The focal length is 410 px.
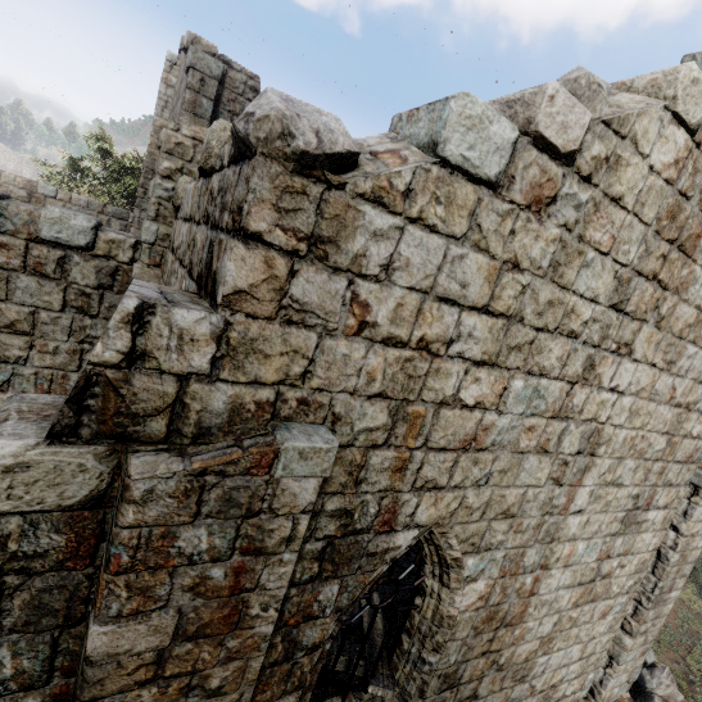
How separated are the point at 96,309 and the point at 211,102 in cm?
620

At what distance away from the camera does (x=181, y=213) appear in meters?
5.62

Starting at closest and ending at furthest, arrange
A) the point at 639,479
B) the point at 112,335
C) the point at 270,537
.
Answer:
1. the point at 112,335
2. the point at 270,537
3. the point at 639,479

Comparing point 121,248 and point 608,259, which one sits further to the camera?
point 121,248

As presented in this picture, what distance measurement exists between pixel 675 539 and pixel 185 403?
30.6ft

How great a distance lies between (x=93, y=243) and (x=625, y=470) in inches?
349

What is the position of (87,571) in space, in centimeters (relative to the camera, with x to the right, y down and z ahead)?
(-175, 147, 278)

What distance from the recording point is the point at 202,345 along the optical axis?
2653mm

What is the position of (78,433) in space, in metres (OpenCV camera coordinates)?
(-1.61, 0.49, 2.49)

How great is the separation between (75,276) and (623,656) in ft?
39.9

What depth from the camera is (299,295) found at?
9.35 feet

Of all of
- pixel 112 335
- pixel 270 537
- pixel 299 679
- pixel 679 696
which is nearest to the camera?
pixel 112 335

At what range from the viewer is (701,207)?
15.7 ft

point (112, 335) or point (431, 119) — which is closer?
point (112, 335)

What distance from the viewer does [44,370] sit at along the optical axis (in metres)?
6.67

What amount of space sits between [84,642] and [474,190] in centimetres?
434

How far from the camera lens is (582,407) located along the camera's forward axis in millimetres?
5076

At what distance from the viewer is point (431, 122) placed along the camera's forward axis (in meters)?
3.09

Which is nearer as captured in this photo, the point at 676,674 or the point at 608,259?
the point at 608,259

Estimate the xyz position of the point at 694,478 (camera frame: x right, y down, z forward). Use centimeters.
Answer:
(645, 238, 743)

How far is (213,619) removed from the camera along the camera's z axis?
2.98m

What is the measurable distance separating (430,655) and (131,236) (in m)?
7.62

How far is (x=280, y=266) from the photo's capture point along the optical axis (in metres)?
2.72
